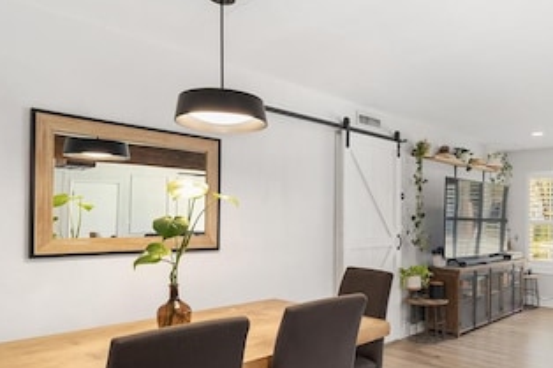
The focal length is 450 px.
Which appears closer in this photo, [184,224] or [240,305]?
[184,224]

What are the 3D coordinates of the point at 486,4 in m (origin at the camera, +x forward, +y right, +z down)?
(2.28, 1.12, -0.95)

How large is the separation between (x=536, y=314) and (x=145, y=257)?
566cm

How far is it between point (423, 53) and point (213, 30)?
1.38m

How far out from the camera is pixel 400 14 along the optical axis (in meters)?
2.52

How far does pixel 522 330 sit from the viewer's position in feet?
15.9

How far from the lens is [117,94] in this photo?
10.2 feet

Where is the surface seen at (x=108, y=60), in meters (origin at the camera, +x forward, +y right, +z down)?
(3.11, -0.96, -0.73)

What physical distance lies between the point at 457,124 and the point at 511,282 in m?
2.39

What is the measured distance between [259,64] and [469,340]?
3.58 m

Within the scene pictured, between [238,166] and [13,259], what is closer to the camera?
[13,259]

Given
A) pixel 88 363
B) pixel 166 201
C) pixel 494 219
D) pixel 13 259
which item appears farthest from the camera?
pixel 494 219

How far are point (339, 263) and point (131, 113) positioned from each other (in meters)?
2.17

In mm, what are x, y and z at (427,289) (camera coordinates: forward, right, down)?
(4938, 1776, 1242)

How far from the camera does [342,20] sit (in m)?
2.68

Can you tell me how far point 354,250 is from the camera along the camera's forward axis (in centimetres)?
431

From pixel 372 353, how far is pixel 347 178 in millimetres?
1894

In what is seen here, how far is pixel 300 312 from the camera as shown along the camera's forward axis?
1833 mm

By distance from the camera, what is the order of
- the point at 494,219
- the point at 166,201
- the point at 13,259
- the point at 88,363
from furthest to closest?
1. the point at 494,219
2. the point at 166,201
3. the point at 13,259
4. the point at 88,363

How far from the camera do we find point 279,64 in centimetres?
354

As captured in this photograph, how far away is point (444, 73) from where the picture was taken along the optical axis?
3406 millimetres

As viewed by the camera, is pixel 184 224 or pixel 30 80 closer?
pixel 184 224

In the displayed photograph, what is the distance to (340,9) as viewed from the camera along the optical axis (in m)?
2.54
